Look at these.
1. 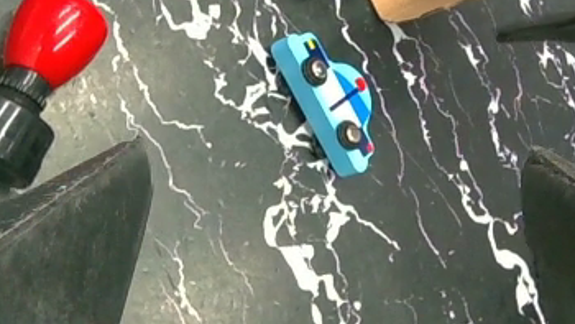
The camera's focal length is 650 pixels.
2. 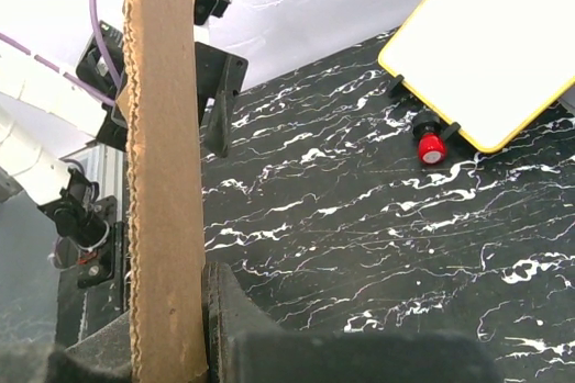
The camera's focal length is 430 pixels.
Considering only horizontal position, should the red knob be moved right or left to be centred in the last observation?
Left
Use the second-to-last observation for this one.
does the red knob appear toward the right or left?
Left
